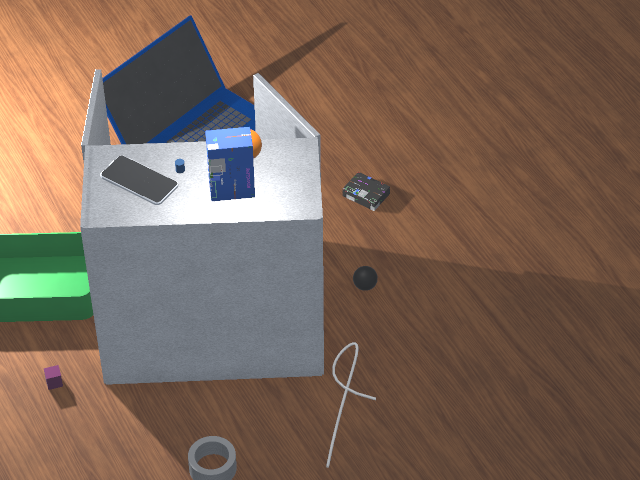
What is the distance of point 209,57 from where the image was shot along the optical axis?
188.92 inches

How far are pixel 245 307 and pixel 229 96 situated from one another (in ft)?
3.214

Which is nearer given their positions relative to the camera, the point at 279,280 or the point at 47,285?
the point at 279,280

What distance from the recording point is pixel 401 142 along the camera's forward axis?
471.0cm

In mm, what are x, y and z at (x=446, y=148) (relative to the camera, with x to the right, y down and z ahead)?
(328, -237, 4694)

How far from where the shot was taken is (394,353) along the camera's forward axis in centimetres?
423.0

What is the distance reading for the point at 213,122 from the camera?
474.7cm

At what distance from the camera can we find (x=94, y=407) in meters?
4.128

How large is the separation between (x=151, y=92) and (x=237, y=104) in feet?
0.805

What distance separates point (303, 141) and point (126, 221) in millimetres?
440

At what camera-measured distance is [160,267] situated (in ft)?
12.754

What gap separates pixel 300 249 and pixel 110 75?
3.227 ft

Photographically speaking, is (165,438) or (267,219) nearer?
(267,219)

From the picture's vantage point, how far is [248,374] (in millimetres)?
4170

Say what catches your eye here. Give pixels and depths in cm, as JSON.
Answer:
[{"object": "ball", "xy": [365, 278], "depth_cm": 432.0}]

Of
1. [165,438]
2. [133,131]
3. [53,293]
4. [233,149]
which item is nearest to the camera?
[233,149]

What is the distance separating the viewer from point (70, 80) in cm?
488.1

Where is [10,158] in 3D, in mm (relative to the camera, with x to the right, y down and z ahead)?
(-800, -211, 4679)
